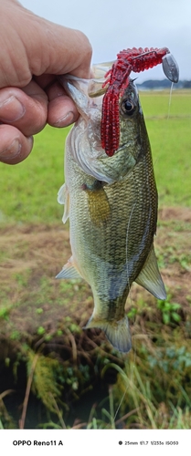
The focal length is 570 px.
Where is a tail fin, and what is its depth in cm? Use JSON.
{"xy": [114, 332], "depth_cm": 44.4}
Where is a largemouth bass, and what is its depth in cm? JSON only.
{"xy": [109, 208], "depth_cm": 38.7}
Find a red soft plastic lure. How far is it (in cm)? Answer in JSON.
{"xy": [120, 87], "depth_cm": 33.9}
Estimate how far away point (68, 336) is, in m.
0.65
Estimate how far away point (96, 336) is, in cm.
65.1
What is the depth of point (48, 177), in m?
0.65
